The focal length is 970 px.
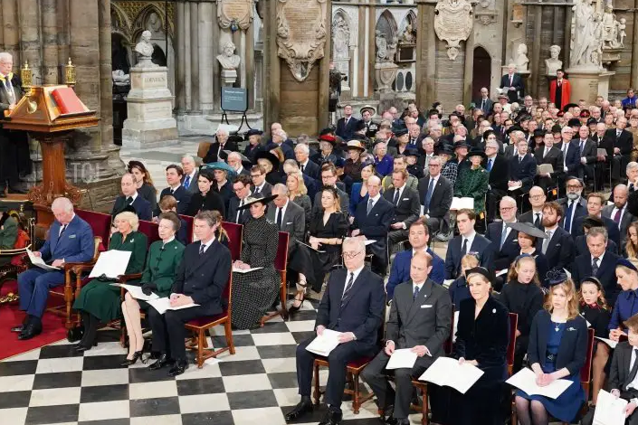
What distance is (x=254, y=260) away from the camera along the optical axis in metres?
9.97

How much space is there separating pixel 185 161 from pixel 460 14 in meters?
10.1

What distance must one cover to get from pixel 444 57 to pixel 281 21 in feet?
19.1

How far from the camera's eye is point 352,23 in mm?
28169

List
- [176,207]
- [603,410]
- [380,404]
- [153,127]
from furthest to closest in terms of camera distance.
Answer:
[153,127], [176,207], [380,404], [603,410]

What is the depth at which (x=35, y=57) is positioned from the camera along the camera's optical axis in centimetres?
1216

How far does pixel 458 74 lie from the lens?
2056cm

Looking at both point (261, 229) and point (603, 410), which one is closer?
point (603, 410)

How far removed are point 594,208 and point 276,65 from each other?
7300mm

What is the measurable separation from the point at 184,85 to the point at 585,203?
13.8m

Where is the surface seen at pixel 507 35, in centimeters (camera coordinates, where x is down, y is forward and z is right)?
(-626, 3390, 665)

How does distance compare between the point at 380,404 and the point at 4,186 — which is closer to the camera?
the point at 380,404

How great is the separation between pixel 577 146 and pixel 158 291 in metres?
9.24

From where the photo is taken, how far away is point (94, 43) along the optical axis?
41.1ft

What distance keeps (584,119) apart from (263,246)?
33.1 ft

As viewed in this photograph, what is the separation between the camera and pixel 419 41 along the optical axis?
815 inches

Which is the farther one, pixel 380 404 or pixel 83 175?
pixel 83 175

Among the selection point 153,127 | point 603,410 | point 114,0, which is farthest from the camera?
point 114,0

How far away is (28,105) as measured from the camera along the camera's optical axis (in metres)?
11.4

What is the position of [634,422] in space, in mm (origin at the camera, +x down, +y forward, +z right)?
(1435, 6530, 2150)

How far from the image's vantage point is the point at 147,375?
8.73 metres

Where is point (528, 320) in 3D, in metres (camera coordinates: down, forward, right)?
(0.87, 7.78, 1.69)

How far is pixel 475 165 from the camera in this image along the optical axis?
520 inches
